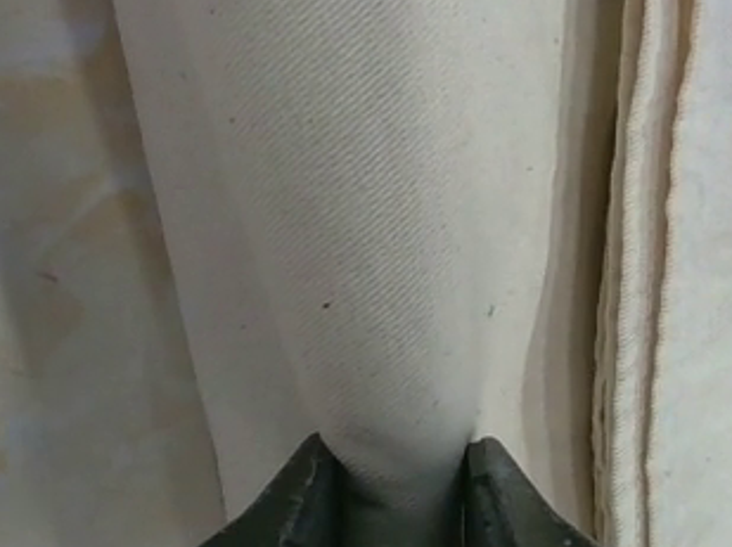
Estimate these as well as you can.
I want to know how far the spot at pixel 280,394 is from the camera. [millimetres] The camera is 139 millimetres from the spot at pixel 280,394.
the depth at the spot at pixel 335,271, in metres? I'd say 0.123 metres.
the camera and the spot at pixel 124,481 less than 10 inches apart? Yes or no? yes
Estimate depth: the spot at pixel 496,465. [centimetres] Depth: 12.5 centimetres.
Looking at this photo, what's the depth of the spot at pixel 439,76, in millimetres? It's about 122 millimetres away.
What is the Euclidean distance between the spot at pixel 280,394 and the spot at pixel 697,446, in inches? roughly 3.5 inches
